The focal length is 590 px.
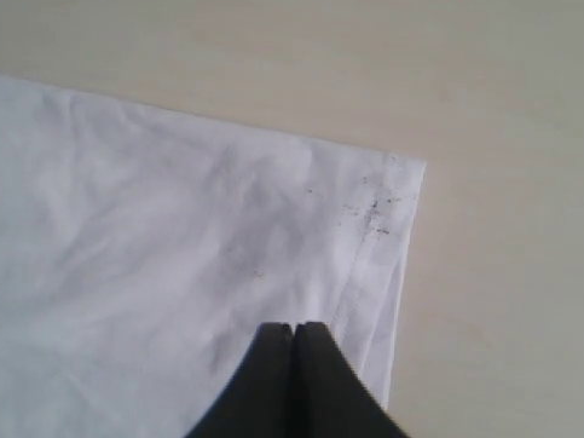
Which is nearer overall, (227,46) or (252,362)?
(252,362)

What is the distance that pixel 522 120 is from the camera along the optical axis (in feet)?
1.030

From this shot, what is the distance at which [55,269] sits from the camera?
0.941 ft

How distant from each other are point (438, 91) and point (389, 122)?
3.2 centimetres

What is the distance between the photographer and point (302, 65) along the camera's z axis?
314 mm

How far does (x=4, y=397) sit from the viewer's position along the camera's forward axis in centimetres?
27.6

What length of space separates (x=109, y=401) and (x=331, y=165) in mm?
154

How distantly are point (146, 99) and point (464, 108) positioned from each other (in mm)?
166

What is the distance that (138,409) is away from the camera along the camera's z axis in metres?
0.277

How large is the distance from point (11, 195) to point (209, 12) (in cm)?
13.8

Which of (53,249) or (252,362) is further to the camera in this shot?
(53,249)

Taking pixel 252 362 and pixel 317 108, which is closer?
pixel 252 362

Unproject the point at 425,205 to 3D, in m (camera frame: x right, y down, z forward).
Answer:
(0.068, -0.007, 0.303)

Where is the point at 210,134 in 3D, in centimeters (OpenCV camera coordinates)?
(-4.1, -4.3, 30.4)

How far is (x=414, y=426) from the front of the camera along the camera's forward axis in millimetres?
282

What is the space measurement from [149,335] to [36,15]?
179 mm

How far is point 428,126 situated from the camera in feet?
1.020

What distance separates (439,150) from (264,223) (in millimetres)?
99

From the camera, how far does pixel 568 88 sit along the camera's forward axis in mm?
318

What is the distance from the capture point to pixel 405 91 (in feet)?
1.030

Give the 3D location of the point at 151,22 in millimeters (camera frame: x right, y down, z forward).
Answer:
(-75, -105, 316)
